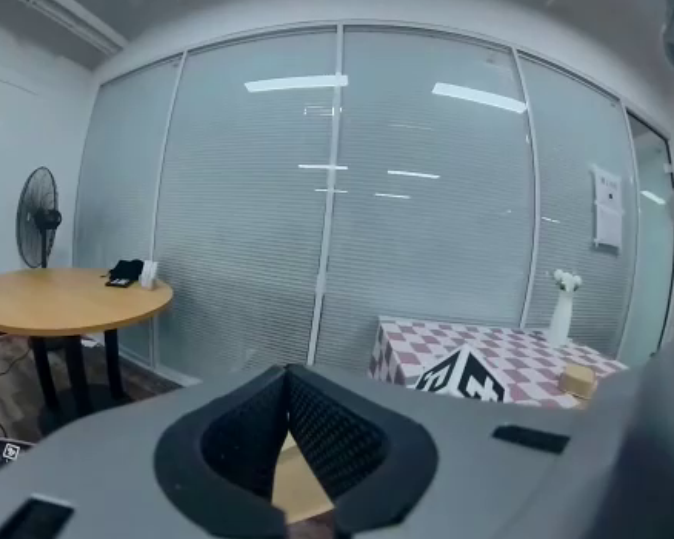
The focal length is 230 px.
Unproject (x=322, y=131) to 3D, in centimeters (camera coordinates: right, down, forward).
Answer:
(-4.8, -68.2, 104.2)

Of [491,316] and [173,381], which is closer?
[491,316]

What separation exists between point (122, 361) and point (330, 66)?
239.1 cm

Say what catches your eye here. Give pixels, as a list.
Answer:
- tan container (302, 482)

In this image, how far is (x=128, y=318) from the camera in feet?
1.852

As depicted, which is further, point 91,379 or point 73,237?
point 73,237

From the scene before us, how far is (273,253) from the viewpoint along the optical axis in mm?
1118

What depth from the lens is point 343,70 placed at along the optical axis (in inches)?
39.29

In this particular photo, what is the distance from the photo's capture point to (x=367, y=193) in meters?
1.074

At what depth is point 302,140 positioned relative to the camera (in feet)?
3.445

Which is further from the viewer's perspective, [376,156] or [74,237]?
[74,237]

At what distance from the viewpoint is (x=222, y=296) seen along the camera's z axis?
45.53 inches

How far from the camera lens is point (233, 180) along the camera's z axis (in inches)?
42.65

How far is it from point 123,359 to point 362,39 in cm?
266.5

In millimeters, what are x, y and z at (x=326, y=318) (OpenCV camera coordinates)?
(-45, 239, 1144)

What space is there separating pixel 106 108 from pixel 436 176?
2.470 metres

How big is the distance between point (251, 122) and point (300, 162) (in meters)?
0.380

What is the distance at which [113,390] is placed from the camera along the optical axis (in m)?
0.869
